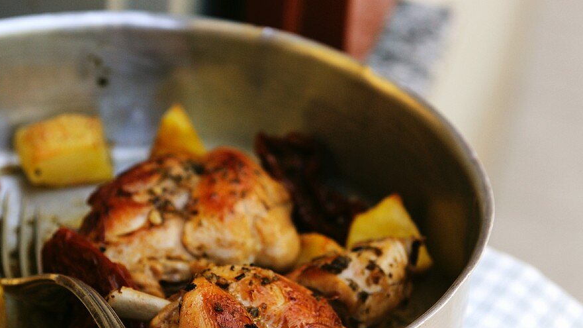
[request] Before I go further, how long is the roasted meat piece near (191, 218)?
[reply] Looks like 3.5 inches.
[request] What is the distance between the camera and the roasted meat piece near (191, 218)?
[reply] Roughly 19.8 inches.
